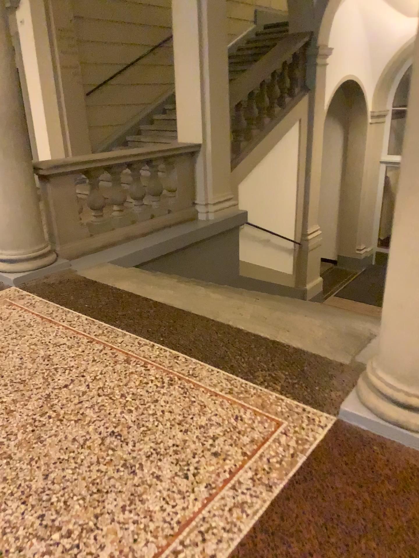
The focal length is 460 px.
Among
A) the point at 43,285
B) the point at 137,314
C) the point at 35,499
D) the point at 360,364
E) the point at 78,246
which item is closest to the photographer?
the point at 35,499

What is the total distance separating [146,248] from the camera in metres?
4.70

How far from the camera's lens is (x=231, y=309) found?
322cm

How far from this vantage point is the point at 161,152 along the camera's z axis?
189 inches

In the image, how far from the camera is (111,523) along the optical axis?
1.63 metres

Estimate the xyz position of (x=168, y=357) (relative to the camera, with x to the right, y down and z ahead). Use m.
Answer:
(-0.23, 0.49, 2.65)

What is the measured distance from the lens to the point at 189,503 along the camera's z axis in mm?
1697

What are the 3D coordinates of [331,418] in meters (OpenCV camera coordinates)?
(0.56, 0.67, 2.11)

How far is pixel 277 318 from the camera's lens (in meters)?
3.07

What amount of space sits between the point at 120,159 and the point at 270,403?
10.1ft

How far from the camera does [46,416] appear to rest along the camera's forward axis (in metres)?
2.19

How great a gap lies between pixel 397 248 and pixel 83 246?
125 inches

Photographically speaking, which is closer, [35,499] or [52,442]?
[35,499]

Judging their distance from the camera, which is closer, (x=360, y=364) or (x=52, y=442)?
(x=52, y=442)

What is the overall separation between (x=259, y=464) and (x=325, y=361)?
0.87 meters

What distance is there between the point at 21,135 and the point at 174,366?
236cm

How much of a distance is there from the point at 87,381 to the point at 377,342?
1.47 m

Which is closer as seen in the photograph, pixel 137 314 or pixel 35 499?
pixel 35 499

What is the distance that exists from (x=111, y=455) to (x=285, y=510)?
0.75 meters

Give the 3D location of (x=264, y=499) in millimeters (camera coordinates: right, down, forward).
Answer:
(204, 835, 1703)

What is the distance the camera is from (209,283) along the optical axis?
14.1 feet

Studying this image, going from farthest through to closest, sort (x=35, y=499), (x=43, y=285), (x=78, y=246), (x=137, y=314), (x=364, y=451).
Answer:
(x=78, y=246) > (x=43, y=285) > (x=137, y=314) > (x=364, y=451) > (x=35, y=499)

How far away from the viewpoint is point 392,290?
1.93 metres
